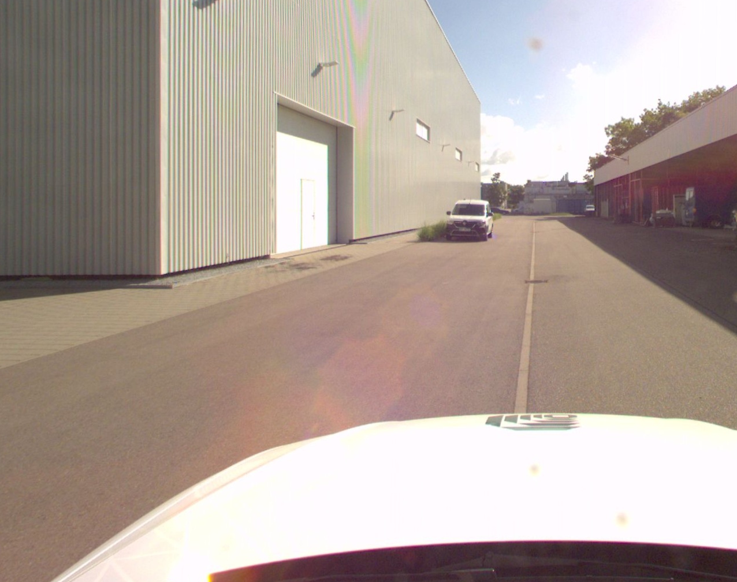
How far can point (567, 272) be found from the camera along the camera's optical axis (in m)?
12.3

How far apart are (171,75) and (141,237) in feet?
10.1

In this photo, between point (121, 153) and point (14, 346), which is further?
point (121, 153)

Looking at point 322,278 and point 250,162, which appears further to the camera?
point 250,162

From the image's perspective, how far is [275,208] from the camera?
52.6ft

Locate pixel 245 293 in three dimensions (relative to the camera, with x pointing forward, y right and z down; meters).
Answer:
(10.45, -1.90, -0.02)

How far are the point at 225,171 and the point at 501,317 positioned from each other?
322 inches

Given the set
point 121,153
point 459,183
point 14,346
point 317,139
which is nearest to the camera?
point 14,346

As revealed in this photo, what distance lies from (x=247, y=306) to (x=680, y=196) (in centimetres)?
2987

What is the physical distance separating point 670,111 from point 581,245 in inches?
2191

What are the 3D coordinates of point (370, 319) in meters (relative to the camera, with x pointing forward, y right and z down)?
(8.01, 0.10, 0.37)

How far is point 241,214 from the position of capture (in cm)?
1439

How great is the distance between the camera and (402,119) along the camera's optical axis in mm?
28896

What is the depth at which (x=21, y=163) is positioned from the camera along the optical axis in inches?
488

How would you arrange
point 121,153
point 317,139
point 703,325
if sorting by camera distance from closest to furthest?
point 703,325, point 121,153, point 317,139

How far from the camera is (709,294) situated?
312 inches

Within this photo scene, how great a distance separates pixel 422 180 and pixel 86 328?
27.5 meters

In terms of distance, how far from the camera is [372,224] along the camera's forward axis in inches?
965

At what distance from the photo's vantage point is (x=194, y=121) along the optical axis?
12.4 meters

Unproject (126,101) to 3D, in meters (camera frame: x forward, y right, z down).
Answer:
(11.59, -4.29, -3.53)

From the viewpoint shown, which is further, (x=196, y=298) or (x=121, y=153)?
(x=121, y=153)

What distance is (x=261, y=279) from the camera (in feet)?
40.4

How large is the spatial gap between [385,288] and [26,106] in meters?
7.46
